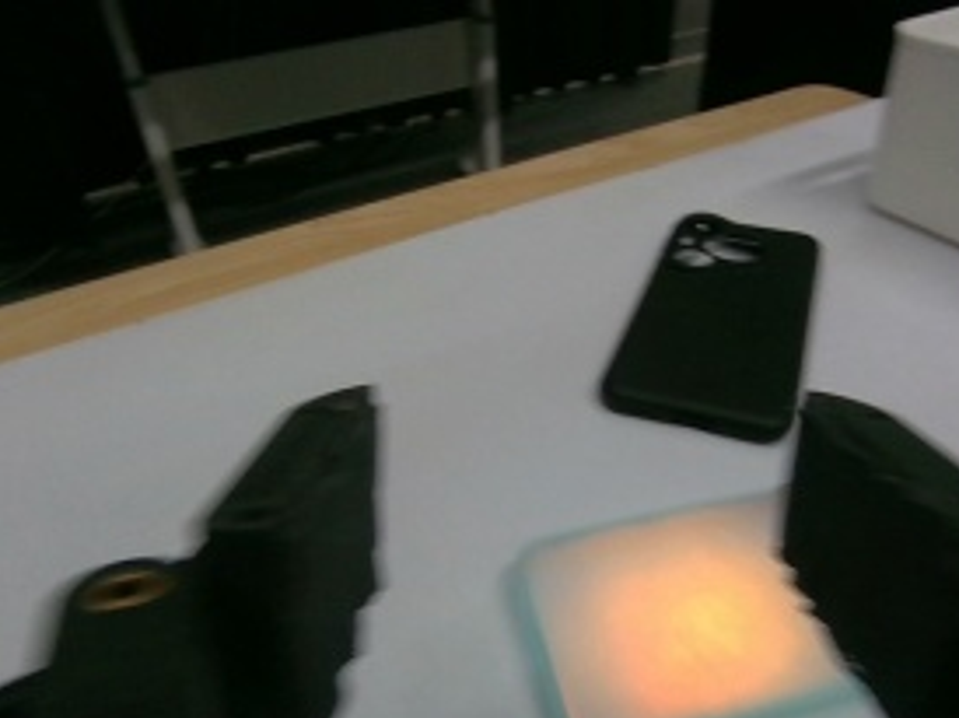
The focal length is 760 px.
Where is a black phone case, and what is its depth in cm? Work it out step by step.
Location: (708, 359)
Endpoints: (637, 307), (801, 343)
Size in the image = sqrt((801 - 637)^2 + (343 - 307)^2) = 168 px
Actual size ≈ 7.2 cm
Distance from the camera = focal length * actual size / size in the image = 760 * 7.2 / 168 = 32.6 cm
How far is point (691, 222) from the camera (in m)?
0.402
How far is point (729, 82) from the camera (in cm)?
144.8
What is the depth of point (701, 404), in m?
0.293
